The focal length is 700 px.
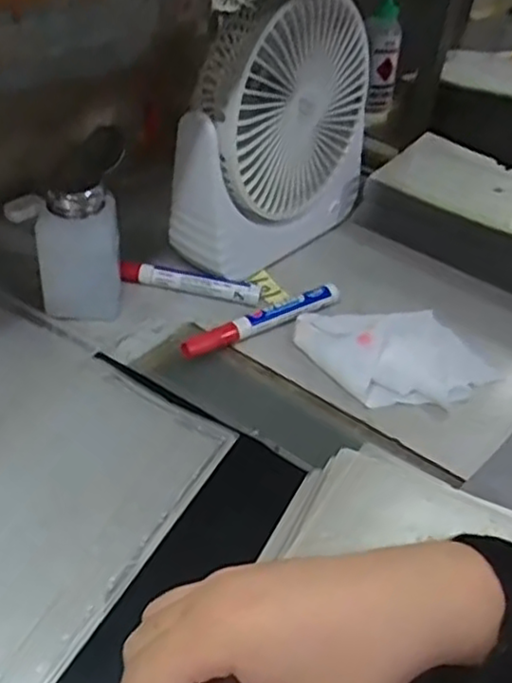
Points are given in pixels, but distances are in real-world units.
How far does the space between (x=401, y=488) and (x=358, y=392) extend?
0.348 feet

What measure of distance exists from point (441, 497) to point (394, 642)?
0.162 metres

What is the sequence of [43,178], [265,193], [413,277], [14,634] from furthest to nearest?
[43,178] → [413,277] → [265,193] → [14,634]

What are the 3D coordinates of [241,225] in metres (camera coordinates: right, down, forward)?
(-0.012, -0.092, 0.571)

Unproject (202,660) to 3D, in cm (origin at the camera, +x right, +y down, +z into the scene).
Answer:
(-2.0, 12.0, 25.4)

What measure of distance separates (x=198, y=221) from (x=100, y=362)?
145 millimetres

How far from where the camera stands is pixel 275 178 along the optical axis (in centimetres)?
56.7

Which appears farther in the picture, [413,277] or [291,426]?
[413,277]

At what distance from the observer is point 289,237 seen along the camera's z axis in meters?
0.620

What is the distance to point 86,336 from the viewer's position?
0.511m

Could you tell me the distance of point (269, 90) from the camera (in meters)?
0.521

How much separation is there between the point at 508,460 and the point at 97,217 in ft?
1.078

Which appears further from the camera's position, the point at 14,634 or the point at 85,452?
the point at 85,452

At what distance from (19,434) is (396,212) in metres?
0.392

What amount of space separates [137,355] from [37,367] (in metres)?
0.076

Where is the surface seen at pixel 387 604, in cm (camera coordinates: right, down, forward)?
(4.9, 9.9, 25.3)

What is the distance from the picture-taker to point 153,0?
36.6cm

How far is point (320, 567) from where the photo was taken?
0.280 meters

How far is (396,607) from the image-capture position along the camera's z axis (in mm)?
252

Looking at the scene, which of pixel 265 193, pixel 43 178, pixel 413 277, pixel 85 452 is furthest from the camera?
pixel 43 178

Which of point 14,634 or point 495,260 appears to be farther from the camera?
point 495,260

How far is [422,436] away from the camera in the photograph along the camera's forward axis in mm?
471

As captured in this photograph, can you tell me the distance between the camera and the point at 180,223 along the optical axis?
567mm
